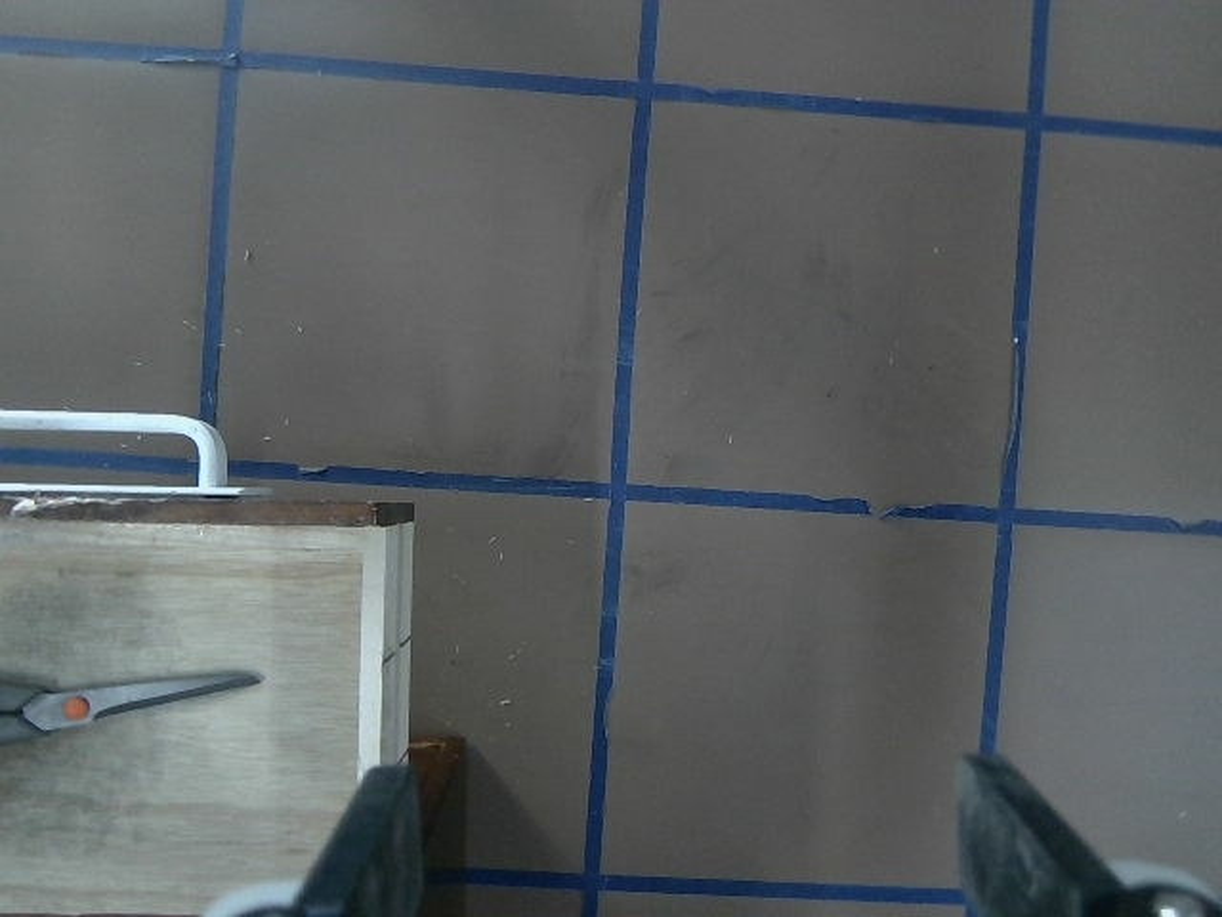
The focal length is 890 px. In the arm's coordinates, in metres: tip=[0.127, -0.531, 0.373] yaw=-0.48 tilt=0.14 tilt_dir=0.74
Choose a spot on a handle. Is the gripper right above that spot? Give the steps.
Handle: at (83, 421)
Spot straight below the gripper: (612, 575)
Gap right in the image ≈ -0.229 m
Gap up in the image ≈ 0.087 m
Image right, in the arm's axes = (cos(yaw), sin(yaw)) = (cos(-0.48), sin(-0.48)) = (0.887, -0.462)
Image up, in the arm's axes = (-sin(yaw), cos(yaw)) = (0.462, 0.887)
Move = gap right × image right + gap up × image up = -0.229 × (0.887, -0.462) + 0.087 × (0.462, 0.887) = (-0.163, 0.183) m
Goal = tip + move = (0.127, -0.531) + (-0.163, 0.183) = (-0.036, -0.348) m
Distance to move = √((-0.163)² + 0.183²) = 0.245 m
Lined up (within 0.02 m)? 0.245 ≥ 0.02, so no
